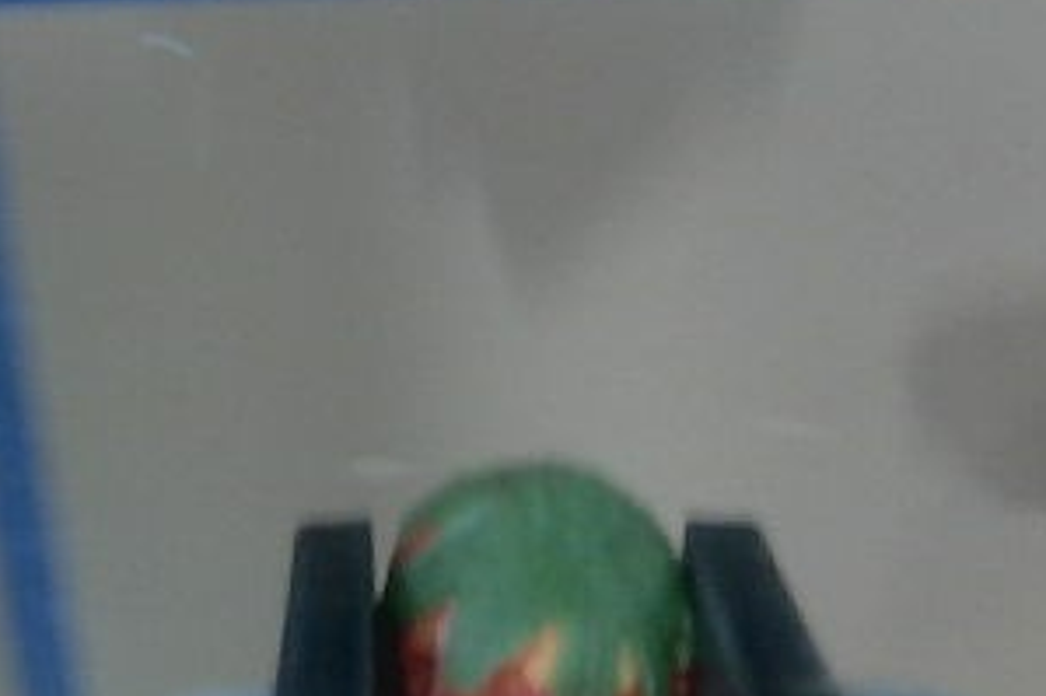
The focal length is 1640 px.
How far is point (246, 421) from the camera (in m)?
0.208
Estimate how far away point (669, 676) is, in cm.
14.4
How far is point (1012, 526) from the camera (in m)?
0.230
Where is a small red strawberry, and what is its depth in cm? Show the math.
Pixel: (540, 613)
Endpoints: (396, 655), (686, 641)
Apparent size = √((686 - 396)² + (655 - 641)²) = 290 px
Real size ≈ 2.6 cm
Distance from the camera = focal length · real size / apparent size = 1640 · 2.6 / 290 = 14.7 cm
